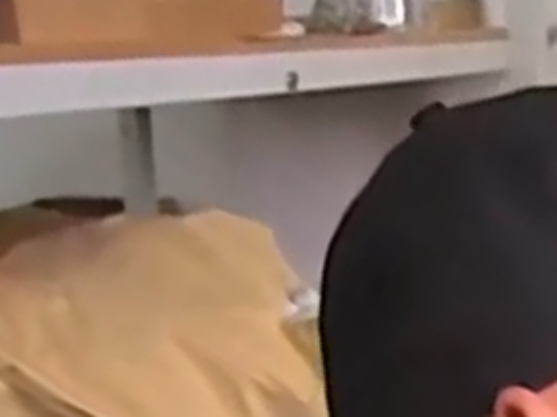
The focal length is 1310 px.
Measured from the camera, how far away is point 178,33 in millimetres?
1143

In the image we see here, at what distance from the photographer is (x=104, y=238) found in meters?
1.433

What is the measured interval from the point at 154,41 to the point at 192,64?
0.048 metres

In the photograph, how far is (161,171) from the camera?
6.837 ft

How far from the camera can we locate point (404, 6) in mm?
1608

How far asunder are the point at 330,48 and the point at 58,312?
1.313ft

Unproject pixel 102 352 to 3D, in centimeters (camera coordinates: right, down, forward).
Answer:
(-19.3, 15.8, 143.1)

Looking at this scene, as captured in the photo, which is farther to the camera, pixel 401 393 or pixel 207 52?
pixel 207 52

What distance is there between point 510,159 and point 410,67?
101.5 cm

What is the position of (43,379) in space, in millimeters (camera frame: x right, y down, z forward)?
(-250, 182, 1384)

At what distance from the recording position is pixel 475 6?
1.825 m

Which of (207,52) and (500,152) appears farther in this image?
(207,52)

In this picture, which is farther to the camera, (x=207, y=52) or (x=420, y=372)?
(x=207, y=52)

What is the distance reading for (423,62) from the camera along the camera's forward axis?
1507mm

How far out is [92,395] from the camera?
1429mm

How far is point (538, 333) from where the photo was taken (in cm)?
46.6

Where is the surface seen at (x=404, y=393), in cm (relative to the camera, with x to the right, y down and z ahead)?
(4.7, 7.0, 49.8)

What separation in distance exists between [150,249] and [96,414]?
0.189m

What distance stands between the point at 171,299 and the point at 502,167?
1013 millimetres

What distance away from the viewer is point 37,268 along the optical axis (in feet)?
4.597

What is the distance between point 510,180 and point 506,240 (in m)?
0.022
